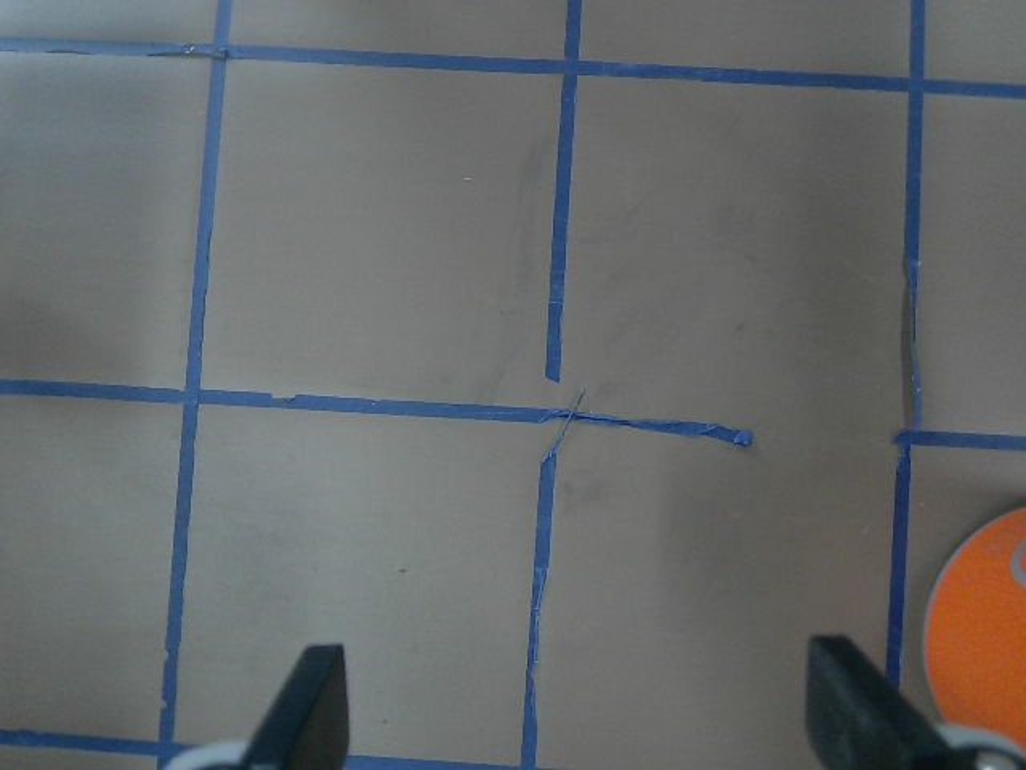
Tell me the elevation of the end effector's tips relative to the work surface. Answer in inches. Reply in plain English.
The drop is 13.4 inches.

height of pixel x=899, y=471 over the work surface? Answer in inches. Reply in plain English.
It's 0.0 inches up.

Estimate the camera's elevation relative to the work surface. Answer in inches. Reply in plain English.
The camera is at 19.8 inches.

